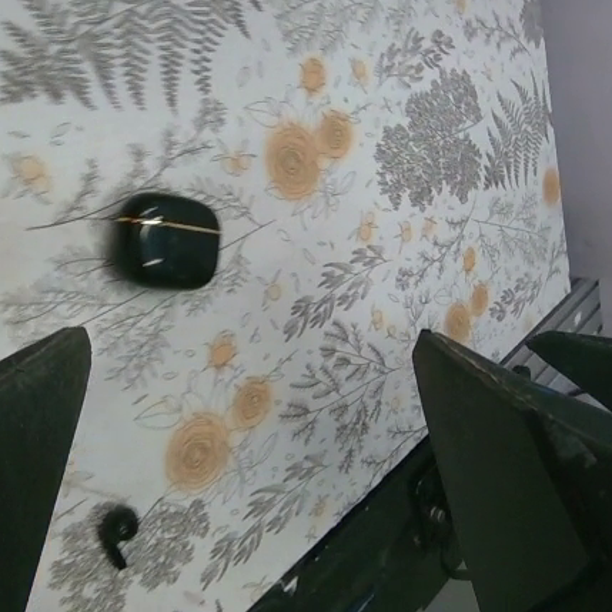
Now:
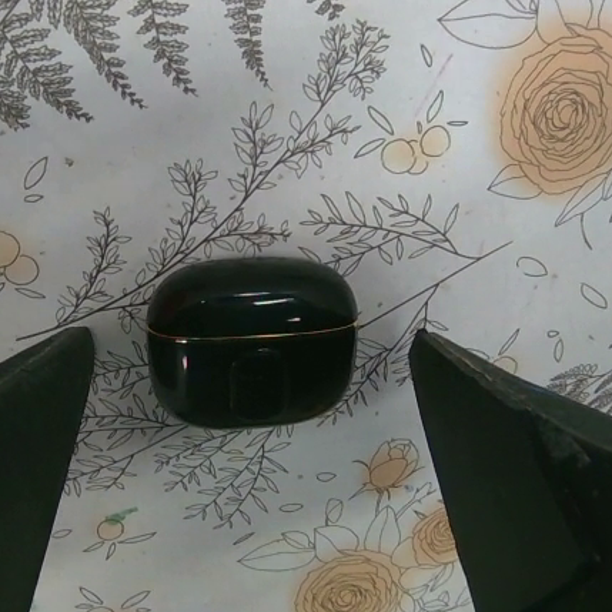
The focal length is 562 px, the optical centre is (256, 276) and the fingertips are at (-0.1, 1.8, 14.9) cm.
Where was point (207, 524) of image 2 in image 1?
[119, 385]
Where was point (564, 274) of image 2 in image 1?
[296, 242]
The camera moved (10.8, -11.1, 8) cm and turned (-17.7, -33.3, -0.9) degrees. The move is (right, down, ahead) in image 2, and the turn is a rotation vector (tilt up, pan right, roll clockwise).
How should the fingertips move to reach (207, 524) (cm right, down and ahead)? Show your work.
Match in image 1: (119, 385)
Lens distortion: small
With the camera's turn undone = (119, 385) rotated by (17.7, 33.3, 0.9) degrees = (458, 206)
Shift in y = 206 − 524 = -318 px
Pixels from centre = 206 − 276 = -70 px
Depth = (focal length × move down − pixels from centre × move ahead) / shift = (562 × (-11.1) − (-70) × 8) / (-318) = (-6238.2 − (-560)) / (-318) = -5678.2 / (-318) = 17.9 cm
Right of the camera = (x − centre x) × depth / focal length = (207 − 256) × 17.9 / 562 = -1.6 cm
Down from the camera = (y − centre y) × depth / focal length = (524 − 276) × 17.9 / 562 = 7.9 cm
From the fingertips = (right, down, depth) − fingertips = (-1.6, 7.9, 17.9) − (-0.1, 1.8, 14.9) = (-1.5, 6.1, 3.0) cm
If I closed now, would that point be between the fingertips? no
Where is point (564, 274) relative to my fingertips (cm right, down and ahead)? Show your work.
Match in image 1: (296, 242)
Lens distortion: small
With the camera's turn undone = (296, 242) rotated by (17.7, 33.3, 0.9) degrees = (713, 21)
Shift in y = 21 − 274 = -253 px
Pixels from centre = 21 − 276 = -255 px
Depth = (focal length × move down − pixels from centre × move ahead) / shift = (562 × (-11.1) − (-255) × 8) / (-253) = (-6238.2 − (-2040)) / (-253) = -4198.2 / (-253) = 16.6 cm
Right of the camera = (x − centre x) × depth / focal length = (564 − 256) × 16.6 / 562 = 9.1 cm
Down from the camera = (y − centre y) × depth / focal length = (274 − 276) × 16.6 / 562 = -0.1 cm
From the fingertips = (right, down, depth) − fingertips = (9.1, -0.1, 16.6) − (-0.1, 1.8, 14.9) = (9.2, -1.9, 1.7) cm
If I closed now, would that point be between the fingertips? no
